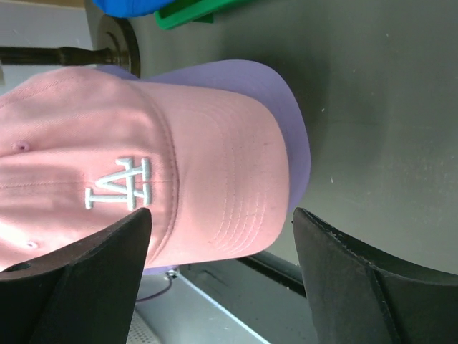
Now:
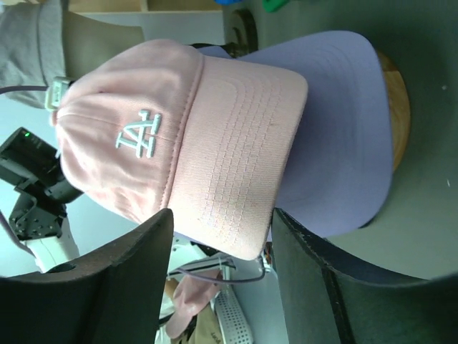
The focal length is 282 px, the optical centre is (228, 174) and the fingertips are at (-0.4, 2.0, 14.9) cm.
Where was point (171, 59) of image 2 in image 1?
[110, 93]
